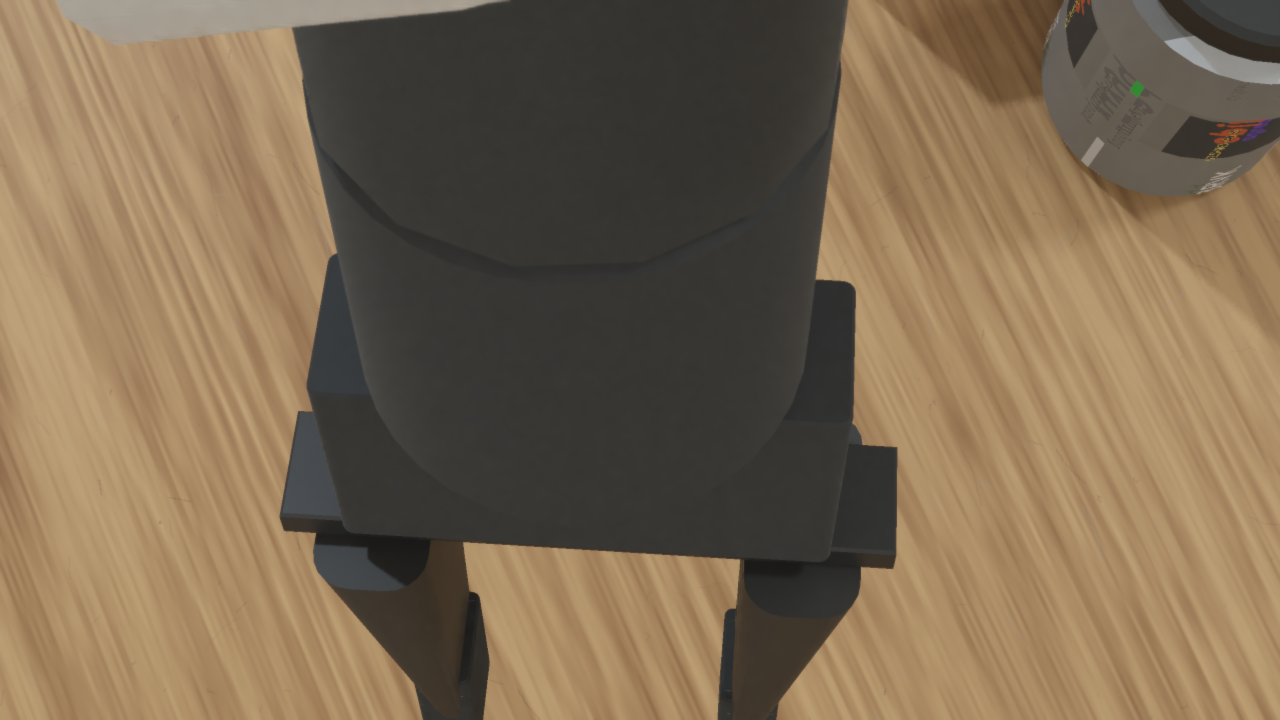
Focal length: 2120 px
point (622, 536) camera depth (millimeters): 325
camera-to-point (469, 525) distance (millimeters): 325
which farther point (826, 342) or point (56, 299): point (56, 299)
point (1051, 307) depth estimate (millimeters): 623
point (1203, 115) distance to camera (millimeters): 551
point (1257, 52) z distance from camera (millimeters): 510
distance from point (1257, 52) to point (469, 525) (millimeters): 273
